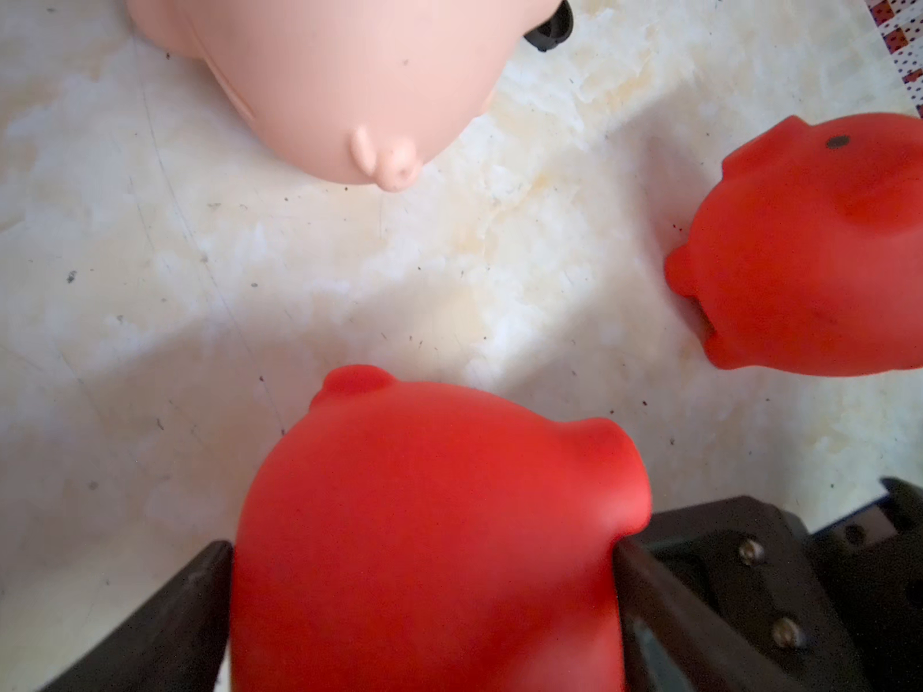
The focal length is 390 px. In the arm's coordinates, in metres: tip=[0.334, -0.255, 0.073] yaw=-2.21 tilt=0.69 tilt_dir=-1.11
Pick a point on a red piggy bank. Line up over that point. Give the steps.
Red piggy bank: pixel (438, 515)
Where the gripper would land: (419, 562)
Offset right in the picture ~ -0.003 m
Offset up in the picture ~ 0.015 m
Picture right, in the arm's axes = (cos(yaw), sin(yaw)) = (cos(-2.21), sin(-2.21)) = (-0.597, -0.803)
Picture up, in the arm's axes = (-sin(yaw), cos(yaw)) = (0.803, -0.597)
Move = offset right * picture right + offset up * picture up = -0.003 * (-0.597, -0.803) + 0.015 * (0.803, -0.597) = (0.014, -0.007) m
Target = tip + move = (0.334, -0.255) + (0.014, -0.007) = (0.348, -0.262) m
Distance to move = sqrt(0.014**2 + (-0.007)**2) = 0.016 m
Lined up to begin with (within 0.02 m)? 0.016 < 0.02, so yes
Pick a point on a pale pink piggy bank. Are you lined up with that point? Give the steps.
Pale pink piggy bank: pixel (357, 82)
Where the gripper would land: (419, 562)
Offset right in the picture ~ -0.017 m
Offset up in the picture ~ 0.112 m
Picture right, in the arm's axes = (cos(yaw), sin(yaw)) = (cos(-2.21), sin(-2.21)) = (-0.597, -0.803)
Picture up, in the arm's axes = (-sin(yaw), cos(yaw)) = (0.803, -0.597)
Move = offset right * picture right + offset up * picture up = -0.017 * (-0.597, -0.803) + 0.112 * (0.803, -0.597) = (0.100, -0.053) m
Target = tip + move = (0.334, -0.255) + (0.100, -0.053) = (0.434, -0.308) m
Distance to move = sqrt(0.100**2 + (-0.053)**2) = 0.113 m
Lined up (within 0.02 m)? 0.113 >= 0.02, so no
